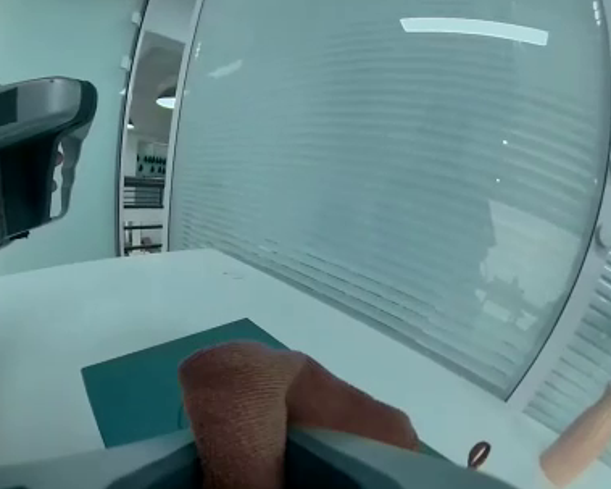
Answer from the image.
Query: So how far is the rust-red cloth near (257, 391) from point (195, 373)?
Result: Around 0.9 inches, point to point.
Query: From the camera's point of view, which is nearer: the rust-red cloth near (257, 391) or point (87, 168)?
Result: The nearer one is the rust-red cloth near (257, 391).
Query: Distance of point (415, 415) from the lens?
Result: About 9.2 inches.
